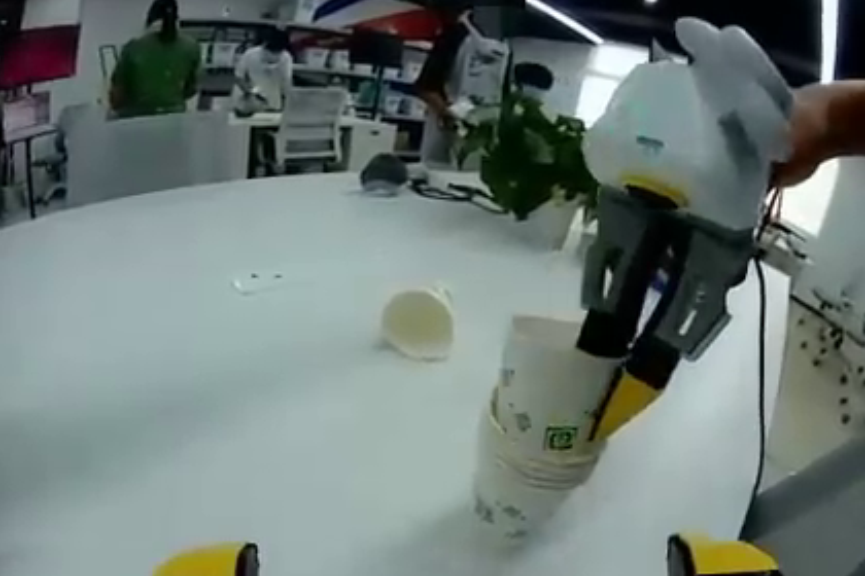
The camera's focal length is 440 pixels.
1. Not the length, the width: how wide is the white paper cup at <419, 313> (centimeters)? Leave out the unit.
7.4
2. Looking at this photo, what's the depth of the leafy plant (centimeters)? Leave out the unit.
75.9
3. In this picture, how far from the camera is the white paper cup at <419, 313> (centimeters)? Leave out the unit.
43.1
